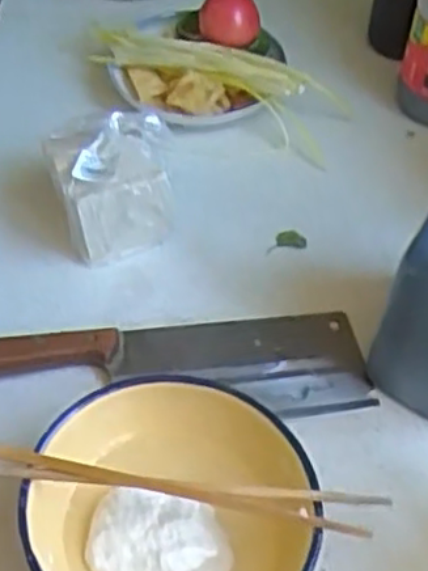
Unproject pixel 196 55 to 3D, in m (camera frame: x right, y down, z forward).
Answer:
(-0.017, -0.226, 0.837)

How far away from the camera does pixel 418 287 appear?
1.800 feet

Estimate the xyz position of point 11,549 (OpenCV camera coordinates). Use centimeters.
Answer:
(-13.3, 17.4, 54.9)

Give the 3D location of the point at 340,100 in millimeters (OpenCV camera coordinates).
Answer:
(126, -185, 860)

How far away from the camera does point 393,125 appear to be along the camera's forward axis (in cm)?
85.6

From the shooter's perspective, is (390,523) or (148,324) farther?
(148,324)

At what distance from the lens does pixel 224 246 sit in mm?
737

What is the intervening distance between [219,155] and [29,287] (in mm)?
233

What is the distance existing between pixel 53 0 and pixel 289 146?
0.41 m

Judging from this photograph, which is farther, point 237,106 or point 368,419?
point 237,106

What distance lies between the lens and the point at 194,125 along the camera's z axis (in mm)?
820

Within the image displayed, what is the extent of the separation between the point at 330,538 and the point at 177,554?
107 millimetres

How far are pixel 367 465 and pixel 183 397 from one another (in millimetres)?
148

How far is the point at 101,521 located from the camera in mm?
521

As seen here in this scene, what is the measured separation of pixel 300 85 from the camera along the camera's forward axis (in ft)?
2.60

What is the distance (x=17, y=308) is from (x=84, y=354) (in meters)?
0.08

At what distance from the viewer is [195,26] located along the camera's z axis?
0.90 m

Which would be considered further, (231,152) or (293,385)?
(231,152)

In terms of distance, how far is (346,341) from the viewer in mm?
663

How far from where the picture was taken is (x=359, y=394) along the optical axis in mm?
634

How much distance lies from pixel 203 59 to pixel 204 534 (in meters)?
0.49

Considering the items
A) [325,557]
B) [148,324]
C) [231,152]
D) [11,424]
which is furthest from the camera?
[231,152]

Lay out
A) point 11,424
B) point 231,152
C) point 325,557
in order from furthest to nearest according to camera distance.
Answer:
point 231,152 → point 11,424 → point 325,557
